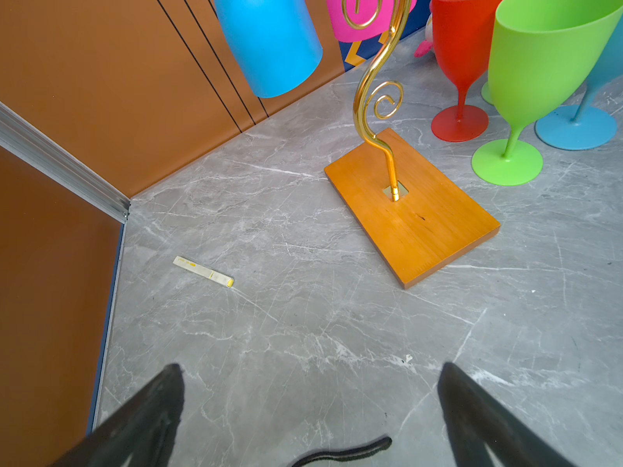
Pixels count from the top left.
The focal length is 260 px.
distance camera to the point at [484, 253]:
29.0 centimetres
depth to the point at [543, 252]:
27.2 centimetres
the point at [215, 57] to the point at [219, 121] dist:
12.3 centimetres
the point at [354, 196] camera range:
36.4 centimetres
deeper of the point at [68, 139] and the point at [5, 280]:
The point at [68, 139]
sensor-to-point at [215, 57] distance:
50.4 centimetres
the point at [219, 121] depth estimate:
59.2 centimetres
